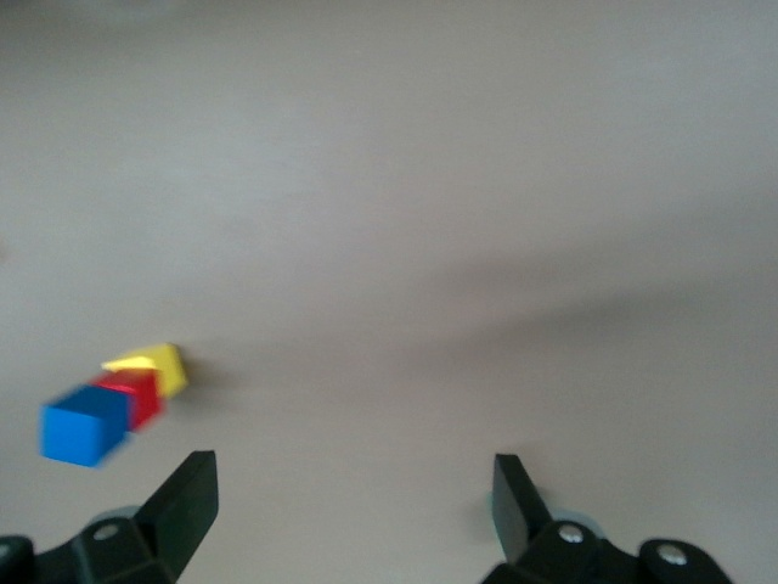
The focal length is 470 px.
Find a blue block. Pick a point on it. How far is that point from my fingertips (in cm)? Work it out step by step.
Where the fingertips would meet: pixel (361, 465), depth ≈ 16.4 cm
Blue block: pixel (85, 425), depth ≈ 39.2 cm
Forward = object depth − fingertip depth = 39.2 − 16.4 = 22.8 cm
Right of the fingertips ≈ -24.7 cm
Down from the fingertips ≈ 5.1 cm
Total distance = √(forward² + right² + down²) = √(22.8² + (-24.7)² + 5.1²) = 34.0 cm
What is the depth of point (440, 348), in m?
0.520
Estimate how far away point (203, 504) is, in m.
0.138
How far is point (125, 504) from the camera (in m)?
0.583
